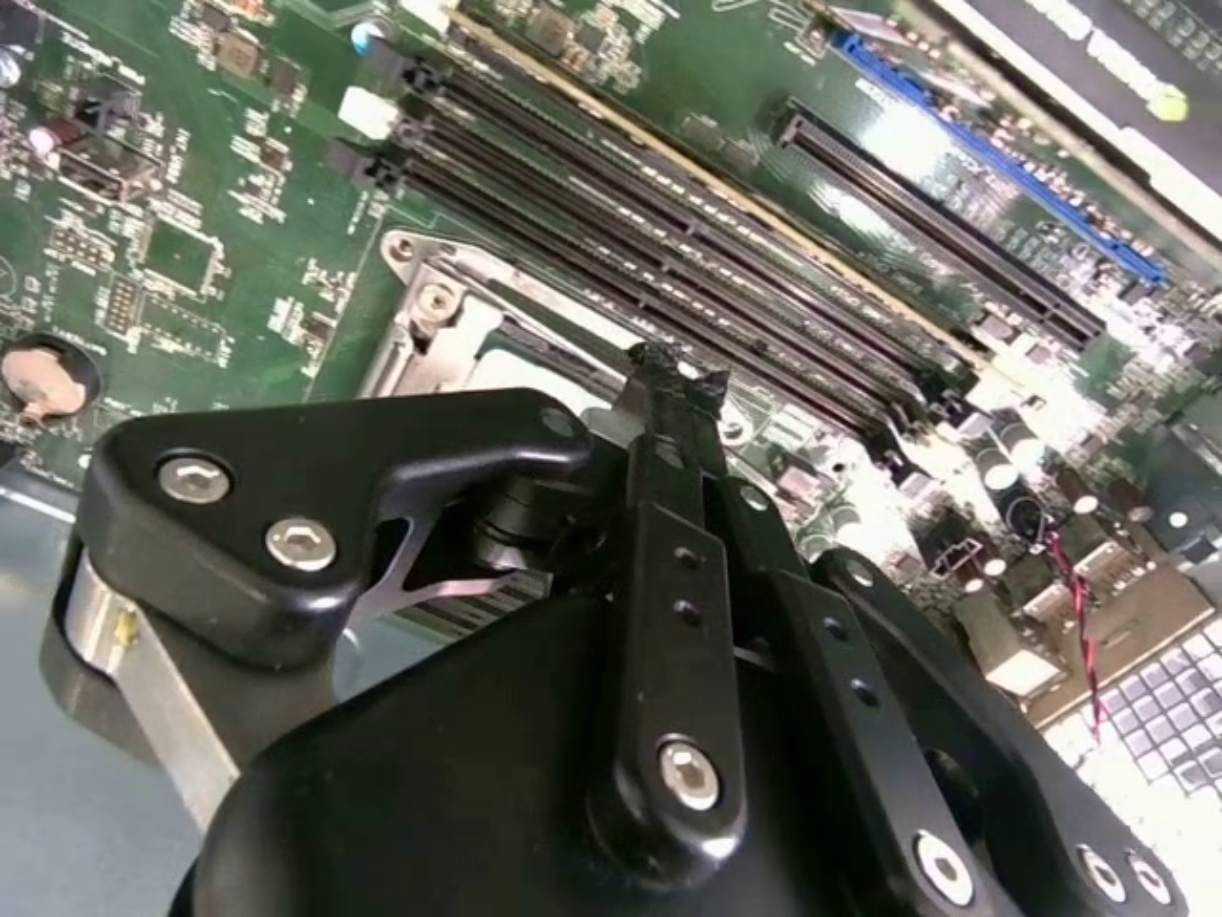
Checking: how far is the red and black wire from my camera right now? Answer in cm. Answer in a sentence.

The depth of the red and black wire is 19.0 cm.

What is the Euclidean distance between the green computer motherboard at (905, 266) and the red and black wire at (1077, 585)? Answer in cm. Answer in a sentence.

distance from the green computer motherboard at (905, 266) to the red and black wire at (1077, 585) is roughly 9.3 cm

